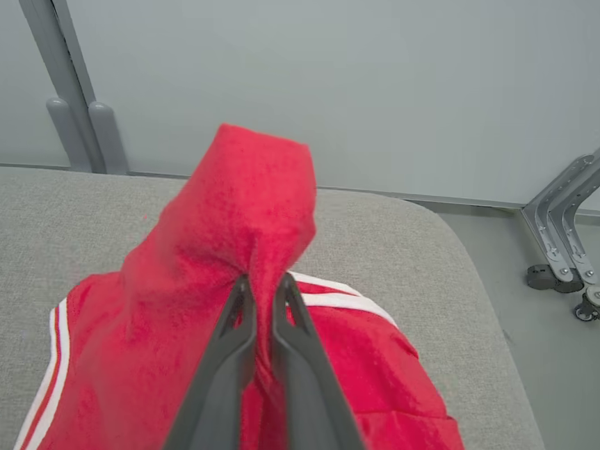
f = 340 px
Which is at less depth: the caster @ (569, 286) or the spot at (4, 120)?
The spot at (4, 120)
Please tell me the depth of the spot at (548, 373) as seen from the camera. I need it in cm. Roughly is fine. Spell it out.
Sixty-eight centimetres
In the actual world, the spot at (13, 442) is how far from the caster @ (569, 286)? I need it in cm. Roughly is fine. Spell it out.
Ninety-seven centimetres
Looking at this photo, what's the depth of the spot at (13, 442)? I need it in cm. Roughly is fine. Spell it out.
Seventeen centimetres
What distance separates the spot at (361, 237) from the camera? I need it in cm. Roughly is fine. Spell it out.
Thirty-three centimetres
